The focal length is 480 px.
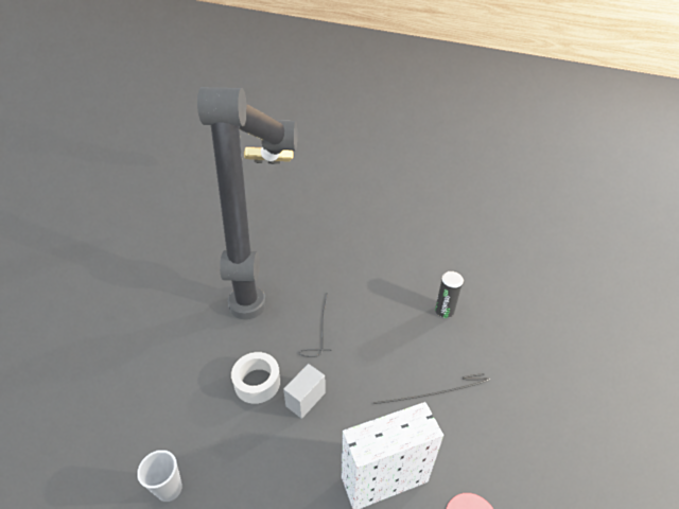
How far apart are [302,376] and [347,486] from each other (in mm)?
246

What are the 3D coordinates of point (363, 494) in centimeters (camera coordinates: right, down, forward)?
(4.5, 45.4, 90.1)

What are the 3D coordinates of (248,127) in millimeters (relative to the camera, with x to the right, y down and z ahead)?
(-205, -287, 1079)

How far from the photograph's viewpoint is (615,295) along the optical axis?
1366 millimetres

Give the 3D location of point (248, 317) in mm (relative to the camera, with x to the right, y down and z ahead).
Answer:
(-244, 170, 1283)

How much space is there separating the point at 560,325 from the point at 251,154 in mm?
976

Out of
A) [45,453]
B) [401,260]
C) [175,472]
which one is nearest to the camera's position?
[175,472]

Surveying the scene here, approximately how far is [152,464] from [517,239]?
121.1 centimetres

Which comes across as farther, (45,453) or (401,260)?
(401,260)

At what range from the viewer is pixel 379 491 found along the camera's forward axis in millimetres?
920

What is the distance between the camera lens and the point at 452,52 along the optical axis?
2.695 meters

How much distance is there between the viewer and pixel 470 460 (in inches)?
40.09

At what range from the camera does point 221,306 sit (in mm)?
1323

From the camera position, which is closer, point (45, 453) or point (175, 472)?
point (175, 472)

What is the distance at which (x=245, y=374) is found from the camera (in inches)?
45.86

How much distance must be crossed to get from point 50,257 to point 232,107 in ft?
2.910

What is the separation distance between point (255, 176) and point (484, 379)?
1093 mm

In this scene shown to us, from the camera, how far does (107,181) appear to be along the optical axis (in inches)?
69.07

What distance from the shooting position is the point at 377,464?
2.711 ft

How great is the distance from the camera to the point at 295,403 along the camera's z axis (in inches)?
41.60

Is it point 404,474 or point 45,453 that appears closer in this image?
point 404,474

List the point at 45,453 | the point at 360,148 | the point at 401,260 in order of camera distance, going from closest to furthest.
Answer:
the point at 45,453, the point at 401,260, the point at 360,148

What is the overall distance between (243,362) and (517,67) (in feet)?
7.313
